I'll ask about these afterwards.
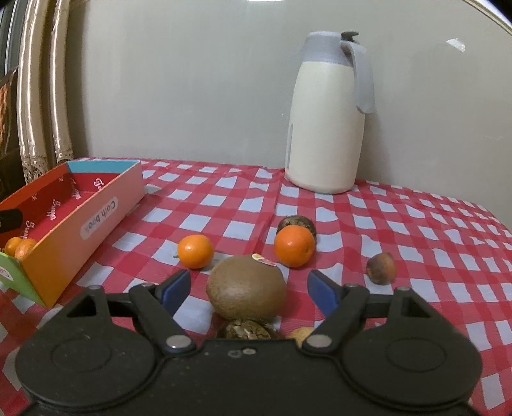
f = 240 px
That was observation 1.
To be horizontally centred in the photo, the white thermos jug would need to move left.
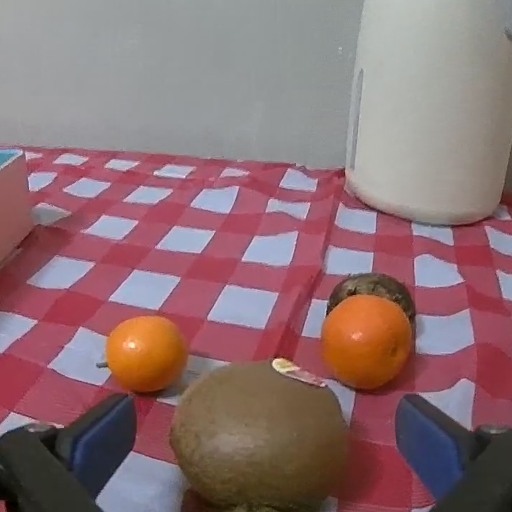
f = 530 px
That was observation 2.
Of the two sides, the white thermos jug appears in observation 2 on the right.
